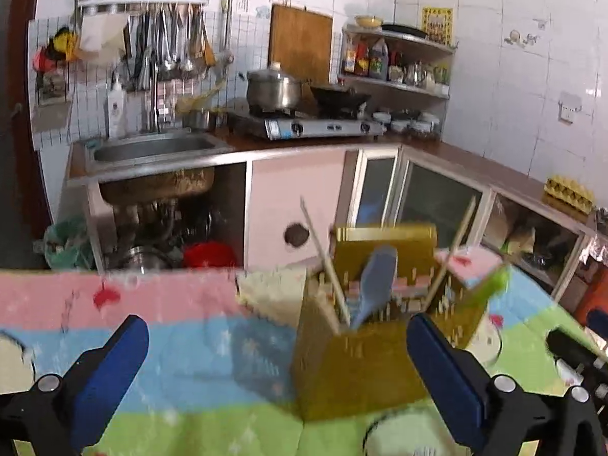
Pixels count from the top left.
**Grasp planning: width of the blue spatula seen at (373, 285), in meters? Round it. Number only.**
0.03

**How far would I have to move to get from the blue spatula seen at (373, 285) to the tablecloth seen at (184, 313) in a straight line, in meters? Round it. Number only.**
0.23

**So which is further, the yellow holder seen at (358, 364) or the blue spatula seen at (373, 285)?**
blue spatula

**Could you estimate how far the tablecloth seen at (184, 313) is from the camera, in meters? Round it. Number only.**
0.36

